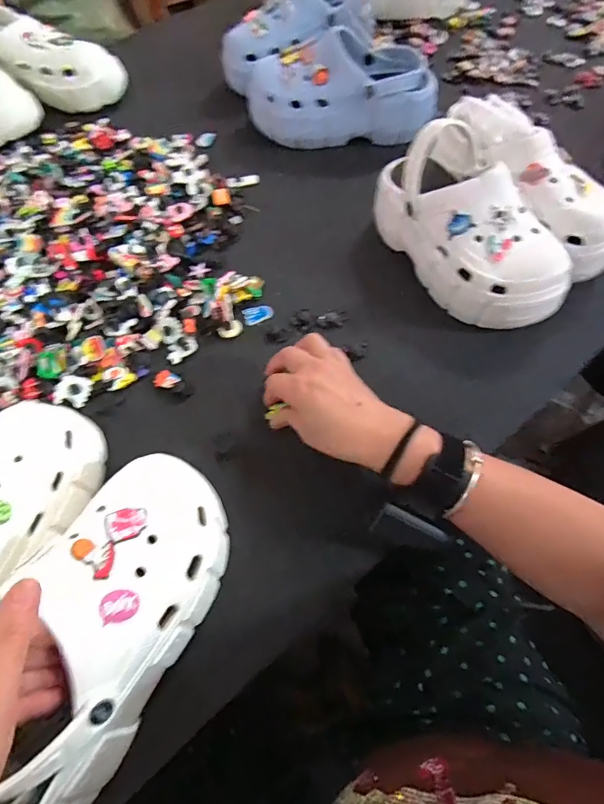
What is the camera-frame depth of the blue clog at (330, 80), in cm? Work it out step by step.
Edges: (246, 91), (438, 82)
Actual size parallel to the image plane ≈ 27.2 cm
Size in the image = √((438 − 246)² + (91 − 82)²) = 192 px
Focal length ≈ 440 px
Depth = focal length × actual size / size in the image = 440 × 27.2 / 192 = 62.3 cm
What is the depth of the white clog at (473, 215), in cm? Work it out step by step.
Edges: (411, 144), (555, 313)
Actual size parallel to the image plane ≈ 24.0 cm
Size in the image = √((555 − 411)² + (313 − 144)²) = 222 px
Depth = focal length × actual size / size in the image = 440 × 24.0 / 222 = 47.6 cm
